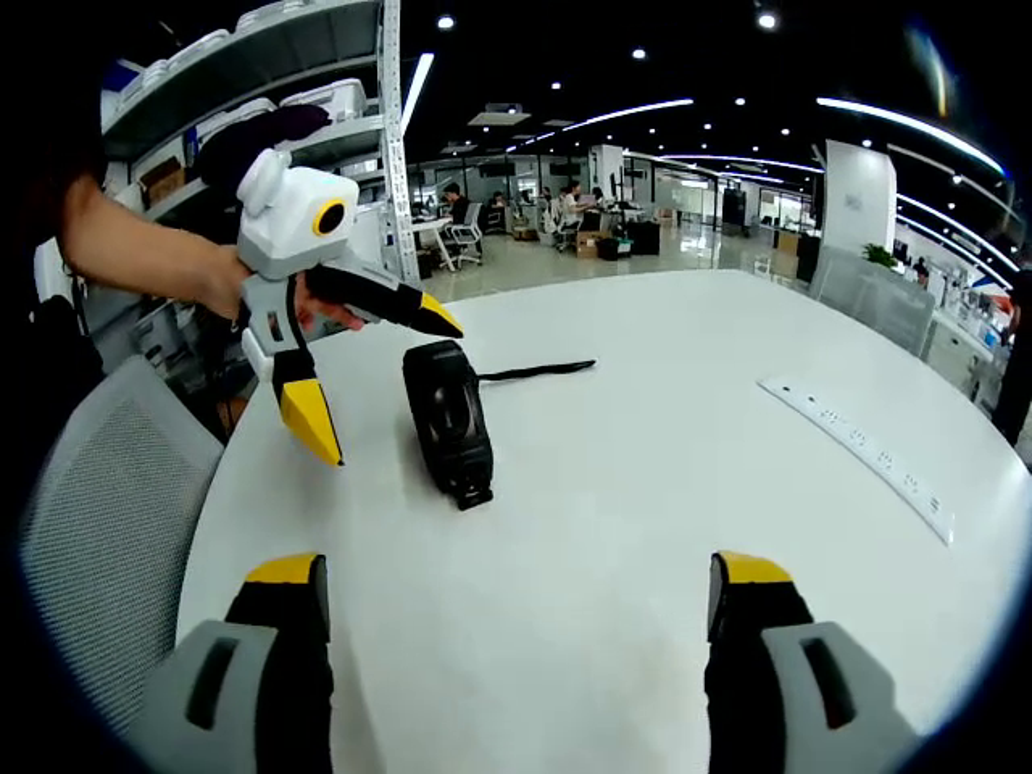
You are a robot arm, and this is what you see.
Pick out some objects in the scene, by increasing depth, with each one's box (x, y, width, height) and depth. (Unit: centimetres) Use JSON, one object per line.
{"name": "white office chair", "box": [443, 203, 39, 65], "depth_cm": 424.4}
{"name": "cardboard box", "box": [576, 231, 34, 27], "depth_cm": 452.8}
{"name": "white office chair", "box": [555, 219, 27, 33], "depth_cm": 491.6}

